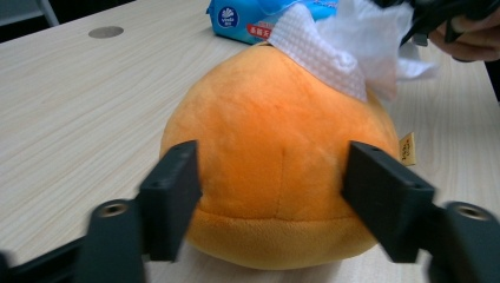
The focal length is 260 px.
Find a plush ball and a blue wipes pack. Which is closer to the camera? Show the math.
Plush ball: pixel (272, 124), depth ≈ 9.0 cm
Blue wipes pack: pixel (243, 19), depth ≈ 34.5 cm
Comparison: 9.0 < 34.5
Closer to the camera: plush ball
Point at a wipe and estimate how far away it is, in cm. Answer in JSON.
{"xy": [344, 46], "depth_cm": 10.2}
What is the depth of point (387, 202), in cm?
7.4
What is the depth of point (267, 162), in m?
0.089
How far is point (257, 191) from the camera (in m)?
0.090
